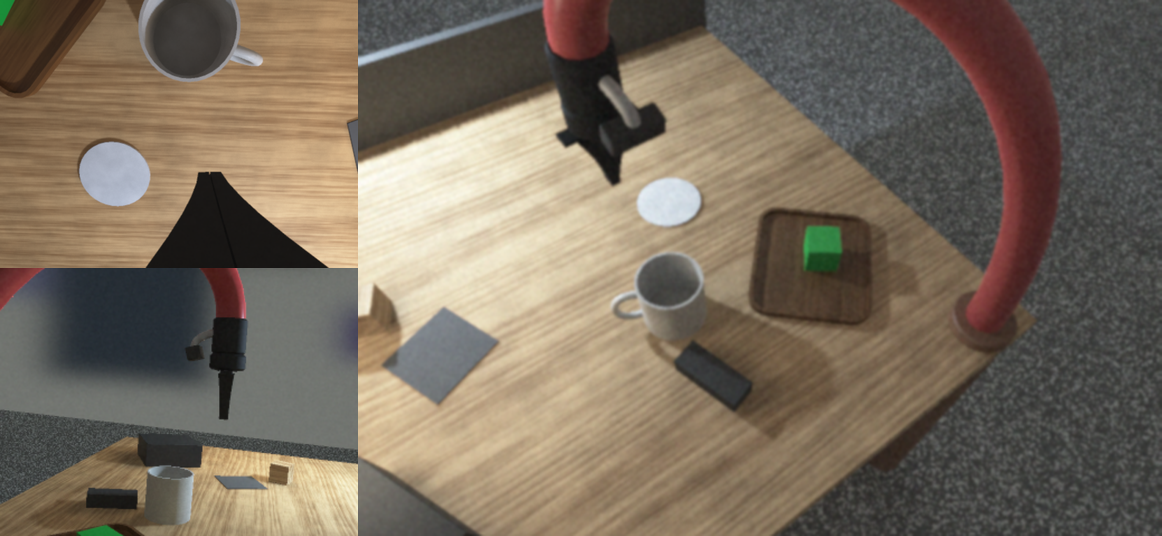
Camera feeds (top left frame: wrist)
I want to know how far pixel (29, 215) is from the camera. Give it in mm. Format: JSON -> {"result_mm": 346}
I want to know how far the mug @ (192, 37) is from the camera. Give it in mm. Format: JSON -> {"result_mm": 268}
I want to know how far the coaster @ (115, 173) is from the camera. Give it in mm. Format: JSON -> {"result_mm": 319}
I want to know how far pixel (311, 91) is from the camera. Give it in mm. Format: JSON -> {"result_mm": 287}
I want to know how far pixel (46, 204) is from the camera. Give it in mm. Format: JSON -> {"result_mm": 340}
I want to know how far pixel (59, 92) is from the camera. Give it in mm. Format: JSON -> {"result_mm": 292}
